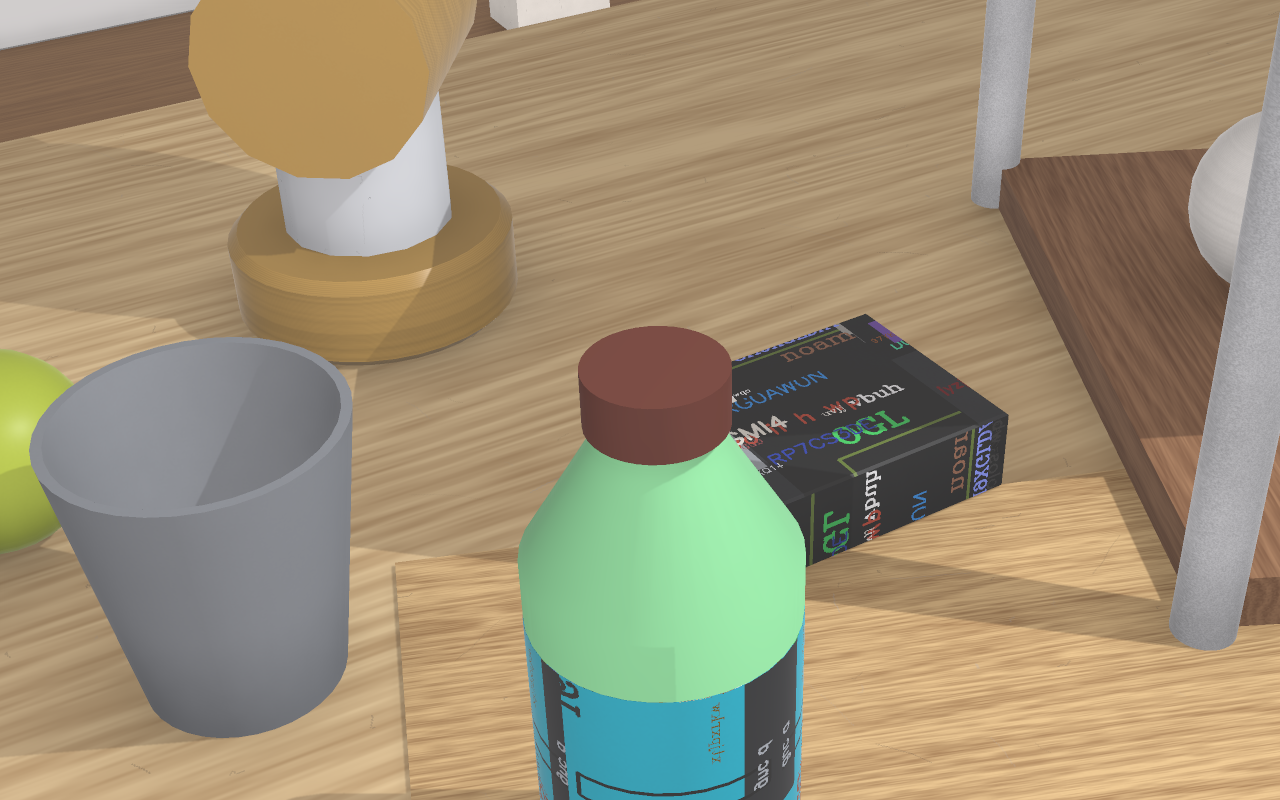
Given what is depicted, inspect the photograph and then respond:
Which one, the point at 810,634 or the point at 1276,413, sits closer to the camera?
the point at 1276,413

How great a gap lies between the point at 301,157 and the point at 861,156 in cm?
27.2

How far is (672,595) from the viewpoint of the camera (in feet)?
1.08

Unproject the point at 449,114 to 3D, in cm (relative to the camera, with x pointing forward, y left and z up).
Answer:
(80.0, 9.0, 13.4)

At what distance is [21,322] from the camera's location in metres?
0.65

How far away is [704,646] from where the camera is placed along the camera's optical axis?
1.092ft

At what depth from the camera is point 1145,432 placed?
534 millimetres

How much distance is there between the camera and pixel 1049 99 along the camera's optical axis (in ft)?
2.59

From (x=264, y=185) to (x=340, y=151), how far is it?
179mm

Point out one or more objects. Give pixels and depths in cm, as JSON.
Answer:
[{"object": "cup", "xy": [224, 571], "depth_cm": 42.1}, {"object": "box", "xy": [862, 433], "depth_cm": 52.0}]

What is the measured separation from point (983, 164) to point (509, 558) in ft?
0.94

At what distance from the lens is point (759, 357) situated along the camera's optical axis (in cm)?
55.8

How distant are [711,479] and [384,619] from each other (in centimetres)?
19.8

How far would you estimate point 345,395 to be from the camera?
0.45m

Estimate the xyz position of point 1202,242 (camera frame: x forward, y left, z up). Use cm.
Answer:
(58.5, -19.3, 5.4)

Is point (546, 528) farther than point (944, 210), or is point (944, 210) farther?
point (944, 210)

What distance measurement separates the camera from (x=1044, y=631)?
48.5cm

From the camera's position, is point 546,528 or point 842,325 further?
point 842,325
